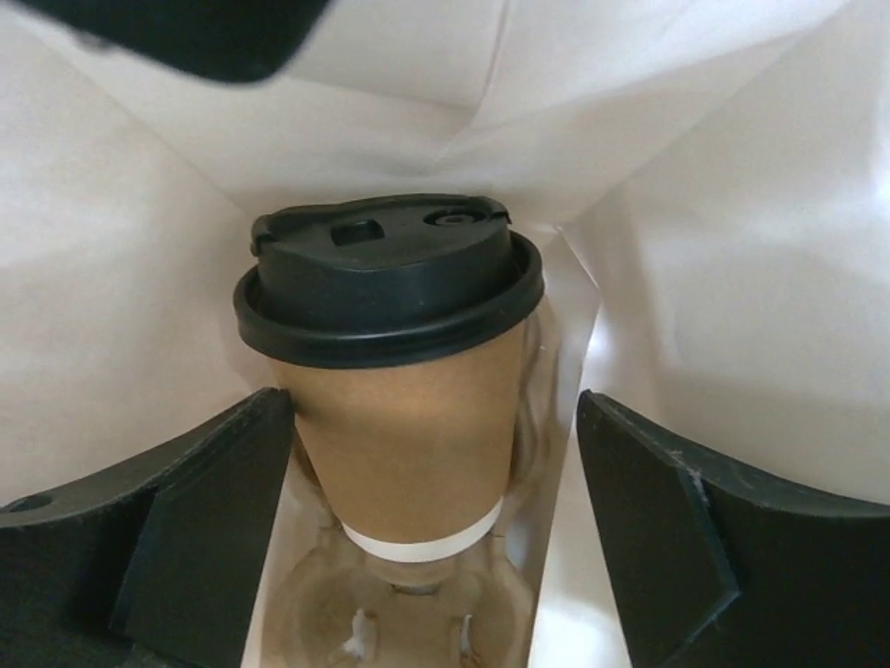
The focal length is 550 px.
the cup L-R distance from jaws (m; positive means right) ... -0.009
